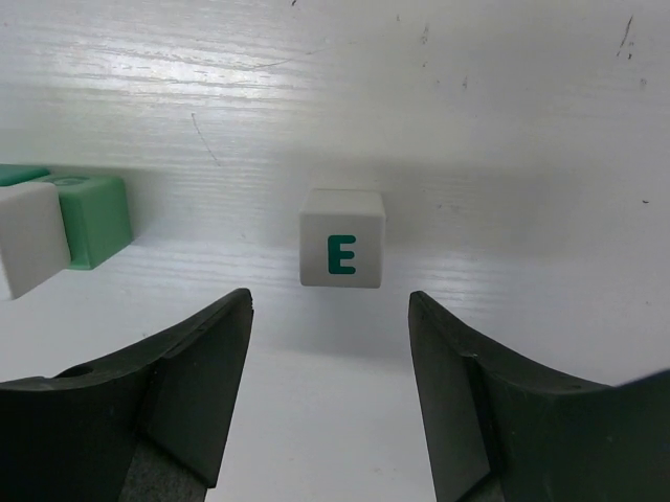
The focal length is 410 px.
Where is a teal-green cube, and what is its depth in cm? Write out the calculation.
Location: (94, 220)
Edges: (81, 175), (107, 258)
Size in pixels = √((107 − 81)² + (258 − 175)²) = 87 px
Actual size ≈ 3.3 cm
Depth = focal length × actual size / size in pixels = 410 × 3.3 / 87 = 15.6 cm
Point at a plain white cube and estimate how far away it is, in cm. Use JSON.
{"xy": [31, 246], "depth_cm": 12.9}
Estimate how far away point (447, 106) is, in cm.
15.3
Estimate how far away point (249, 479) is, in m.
0.229
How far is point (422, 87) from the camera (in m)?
0.151
